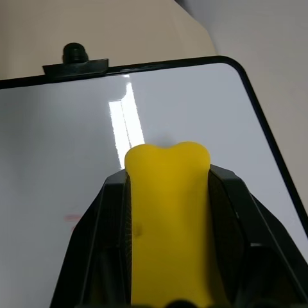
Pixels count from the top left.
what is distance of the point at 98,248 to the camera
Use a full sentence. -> The z-distance from the camera to the point at 98,248 is 6 cm.
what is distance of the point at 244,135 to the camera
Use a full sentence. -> The z-distance from the camera to the point at 244,135 is 13 cm.
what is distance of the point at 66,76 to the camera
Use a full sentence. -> The z-distance from the camera to the point at 66,76 is 12 cm.
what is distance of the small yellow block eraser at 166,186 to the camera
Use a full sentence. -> The z-distance from the camera to the small yellow block eraser at 166,186 is 9 cm.
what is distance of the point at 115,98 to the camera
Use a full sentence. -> The z-distance from the camera to the point at 115,98 is 12 cm.
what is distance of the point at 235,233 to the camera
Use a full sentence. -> The z-distance from the camera to the point at 235,233 is 7 cm.
